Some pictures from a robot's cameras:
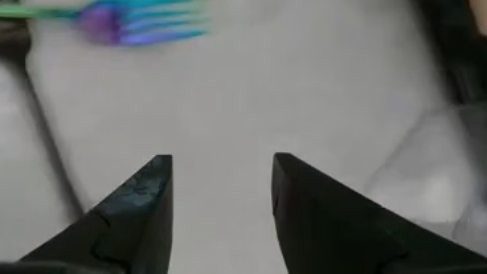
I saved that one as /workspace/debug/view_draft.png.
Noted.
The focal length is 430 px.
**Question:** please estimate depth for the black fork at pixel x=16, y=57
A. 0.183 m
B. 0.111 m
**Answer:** A

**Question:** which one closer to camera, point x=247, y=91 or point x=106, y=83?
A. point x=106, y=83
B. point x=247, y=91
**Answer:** A

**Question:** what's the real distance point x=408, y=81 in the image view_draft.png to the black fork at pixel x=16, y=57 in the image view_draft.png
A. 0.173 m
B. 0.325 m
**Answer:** B

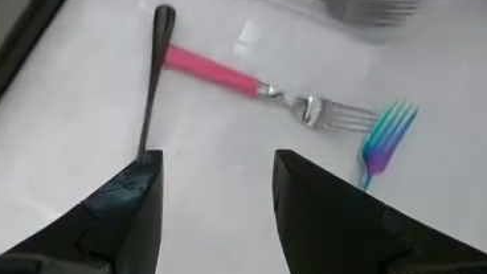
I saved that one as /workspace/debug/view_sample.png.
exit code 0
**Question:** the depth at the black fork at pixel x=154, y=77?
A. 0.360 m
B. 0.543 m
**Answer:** A

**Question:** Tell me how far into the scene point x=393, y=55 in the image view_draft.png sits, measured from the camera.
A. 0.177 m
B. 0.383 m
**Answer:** B

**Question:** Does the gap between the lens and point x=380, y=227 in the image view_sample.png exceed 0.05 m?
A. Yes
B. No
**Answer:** A

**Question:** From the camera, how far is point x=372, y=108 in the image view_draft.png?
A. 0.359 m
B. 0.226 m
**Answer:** A

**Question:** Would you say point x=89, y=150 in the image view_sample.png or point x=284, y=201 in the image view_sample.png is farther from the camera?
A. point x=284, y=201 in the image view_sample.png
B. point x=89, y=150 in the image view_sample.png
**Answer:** B

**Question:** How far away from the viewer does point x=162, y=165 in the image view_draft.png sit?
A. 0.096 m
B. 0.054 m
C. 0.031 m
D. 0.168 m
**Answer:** A

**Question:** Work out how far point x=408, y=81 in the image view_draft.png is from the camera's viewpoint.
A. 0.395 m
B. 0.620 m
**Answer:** A

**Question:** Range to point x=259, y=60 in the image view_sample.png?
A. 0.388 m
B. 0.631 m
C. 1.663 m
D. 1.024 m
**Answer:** A

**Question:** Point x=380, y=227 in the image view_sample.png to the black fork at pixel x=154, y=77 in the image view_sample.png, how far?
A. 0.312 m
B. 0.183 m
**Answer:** A

